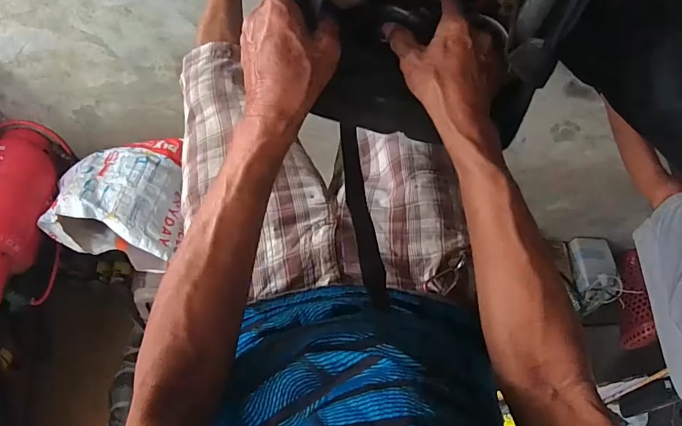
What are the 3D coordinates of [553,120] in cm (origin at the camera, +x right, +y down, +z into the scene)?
(67.0, -29.9, 129.1)

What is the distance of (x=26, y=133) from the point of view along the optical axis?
1.129 m

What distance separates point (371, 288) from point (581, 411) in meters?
0.210

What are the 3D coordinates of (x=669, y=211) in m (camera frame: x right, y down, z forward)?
(0.747, -0.013, 0.827)

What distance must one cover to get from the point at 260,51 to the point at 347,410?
0.867 ft

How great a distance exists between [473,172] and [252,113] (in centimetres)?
17.6

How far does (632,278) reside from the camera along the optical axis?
201.5cm

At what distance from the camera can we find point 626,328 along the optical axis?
201.7 cm

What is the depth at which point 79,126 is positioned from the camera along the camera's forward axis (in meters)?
1.188

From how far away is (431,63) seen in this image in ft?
1.129

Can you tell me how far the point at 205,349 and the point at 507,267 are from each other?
23.5 centimetres

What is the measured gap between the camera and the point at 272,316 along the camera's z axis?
0.412 meters

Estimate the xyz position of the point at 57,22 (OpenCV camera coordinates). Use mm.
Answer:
(-731, -494, 909)

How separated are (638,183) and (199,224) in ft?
3.316

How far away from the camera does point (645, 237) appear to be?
2.917 ft

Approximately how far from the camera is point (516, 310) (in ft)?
1.034

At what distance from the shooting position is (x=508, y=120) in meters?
0.379
